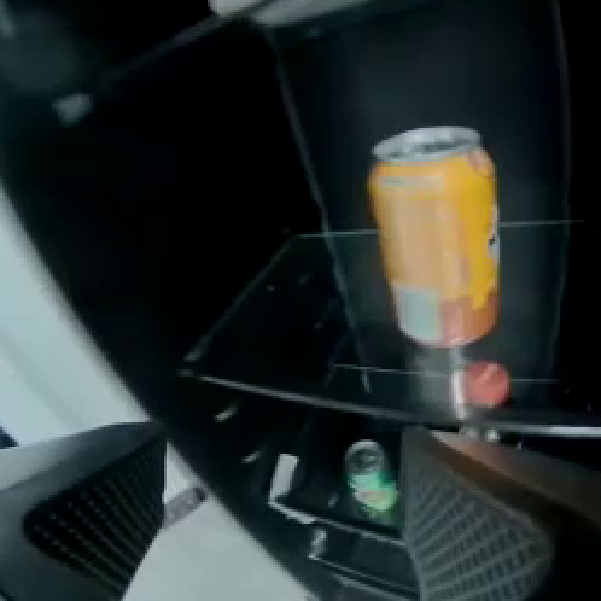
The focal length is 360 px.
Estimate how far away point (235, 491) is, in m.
0.332
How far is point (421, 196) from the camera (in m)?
0.170
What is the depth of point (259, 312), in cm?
35.1
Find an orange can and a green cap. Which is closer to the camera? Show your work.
Orange can: pixel (435, 240), depth: about 17.8 cm
Green cap: pixel (370, 476), depth: about 44.4 cm
Depths: 17.8 < 44.4
Answer: orange can
